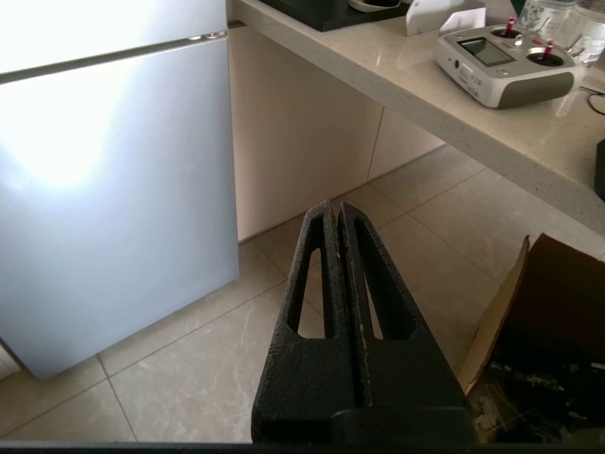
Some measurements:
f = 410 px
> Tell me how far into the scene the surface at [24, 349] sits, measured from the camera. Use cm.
approx. 92.7cm
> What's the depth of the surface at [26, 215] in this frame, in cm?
approx. 74.8cm
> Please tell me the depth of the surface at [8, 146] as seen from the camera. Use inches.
approx. 26.0in
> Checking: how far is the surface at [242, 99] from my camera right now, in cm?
approx. 99.2cm
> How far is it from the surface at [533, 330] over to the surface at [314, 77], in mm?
approx. 909mm
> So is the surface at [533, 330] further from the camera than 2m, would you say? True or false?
false
